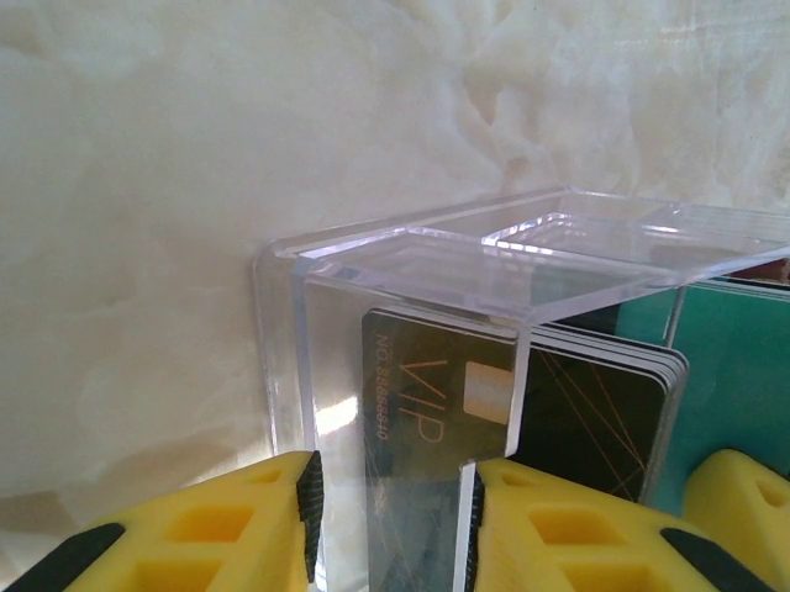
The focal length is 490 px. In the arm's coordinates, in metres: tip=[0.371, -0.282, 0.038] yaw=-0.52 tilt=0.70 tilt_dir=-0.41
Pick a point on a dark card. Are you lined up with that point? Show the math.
Dark card: pixel (420, 407)
Going straight down, the gripper lands at: (326, 423)
Offset right in the image ~ 0.011 m
Offset up in the image ~ 0.010 m
Image right, in the arm's axes = (cos(yaw), sin(yaw)) = (cos(-0.52), sin(-0.52)) = (0.868, -0.497)
Image up, in the arm's axes = (-sin(yaw), cos(yaw)) = (0.497, 0.868)
Move = offset right * image right + offset up * image up = 0.011 * (0.868, -0.497) + 0.010 * (0.497, 0.868) = (0.015, 0.003) m
Goal = tip + move = (0.371, -0.282) + (0.015, 0.003) = (0.386, -0.279) m
Length of the move = sqrt(0.015**2 + 0.003**2) = 0.015 m
Lined up (within 0.02 m)? 0.015 < 0.02, so yes
